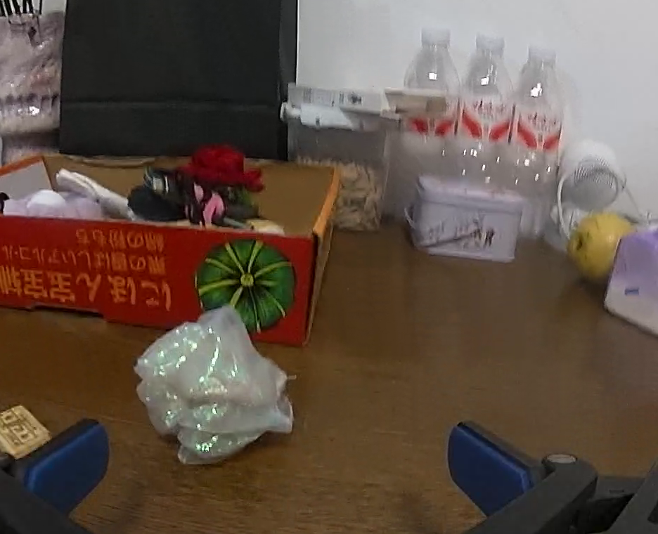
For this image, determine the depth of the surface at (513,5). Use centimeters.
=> 53.4
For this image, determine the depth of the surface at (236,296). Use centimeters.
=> 30.1
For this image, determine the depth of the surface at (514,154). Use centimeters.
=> 54.6
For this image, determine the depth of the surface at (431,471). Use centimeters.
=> 22.0
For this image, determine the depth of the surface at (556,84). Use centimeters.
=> 52.7
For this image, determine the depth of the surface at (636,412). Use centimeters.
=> 27.1
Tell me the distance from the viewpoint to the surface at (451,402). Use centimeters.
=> 27.1
